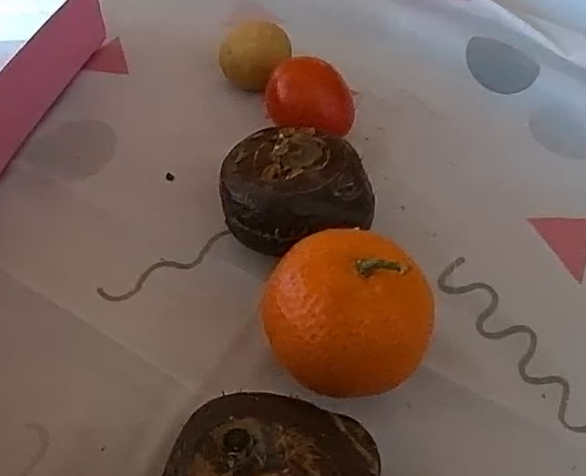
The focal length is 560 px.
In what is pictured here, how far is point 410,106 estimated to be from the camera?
20.0 cm

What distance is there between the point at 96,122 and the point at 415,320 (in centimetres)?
13.2

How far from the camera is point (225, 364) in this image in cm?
13.4

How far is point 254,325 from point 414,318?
0.04 m

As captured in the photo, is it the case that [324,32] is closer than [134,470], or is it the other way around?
[134,470]

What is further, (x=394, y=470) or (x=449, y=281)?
(x=449, y=281)

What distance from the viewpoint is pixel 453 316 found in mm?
147

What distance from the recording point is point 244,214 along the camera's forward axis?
0.15m

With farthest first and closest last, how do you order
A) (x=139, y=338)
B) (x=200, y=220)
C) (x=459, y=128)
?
(x=459, y=128) > (x=200, y=220) > (x=139, y=338)

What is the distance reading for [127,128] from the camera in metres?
0.19

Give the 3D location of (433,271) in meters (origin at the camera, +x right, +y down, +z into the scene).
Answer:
(0.040, 0.009, 0.156)

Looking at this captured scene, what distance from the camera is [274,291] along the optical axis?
0.12 meters

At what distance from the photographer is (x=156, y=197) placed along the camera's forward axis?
167 millimetres

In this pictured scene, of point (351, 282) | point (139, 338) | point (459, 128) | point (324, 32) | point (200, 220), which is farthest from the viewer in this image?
point (324, 32)

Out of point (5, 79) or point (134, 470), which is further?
point (5, 79)

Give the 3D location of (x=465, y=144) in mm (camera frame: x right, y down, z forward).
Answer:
(60, -35, 190)

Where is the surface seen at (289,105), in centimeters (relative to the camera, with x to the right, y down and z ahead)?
(-0.1, -4.2, 17.1)

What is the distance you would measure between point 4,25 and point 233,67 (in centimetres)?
11.2

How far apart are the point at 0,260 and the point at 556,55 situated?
0.22 metres

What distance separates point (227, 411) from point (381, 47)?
0.17 m

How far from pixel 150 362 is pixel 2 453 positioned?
4.4 cm

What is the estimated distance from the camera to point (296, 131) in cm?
15.9

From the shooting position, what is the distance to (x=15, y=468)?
11.4 centimetres
